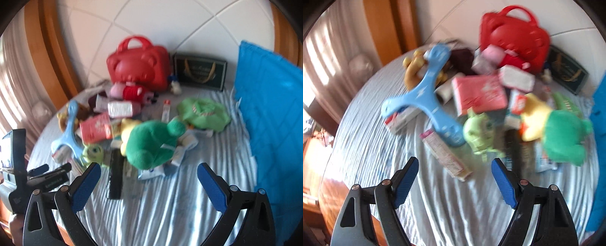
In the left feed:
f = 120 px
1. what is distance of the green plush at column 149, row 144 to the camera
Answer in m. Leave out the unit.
0.219
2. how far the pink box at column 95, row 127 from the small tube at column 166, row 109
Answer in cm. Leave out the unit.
25.2
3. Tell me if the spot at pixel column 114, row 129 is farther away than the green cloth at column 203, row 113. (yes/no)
No.
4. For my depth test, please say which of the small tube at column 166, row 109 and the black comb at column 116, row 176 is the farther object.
small tube
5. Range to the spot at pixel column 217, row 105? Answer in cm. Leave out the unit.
41.6
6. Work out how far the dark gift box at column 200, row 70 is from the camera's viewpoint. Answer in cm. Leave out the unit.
47.8
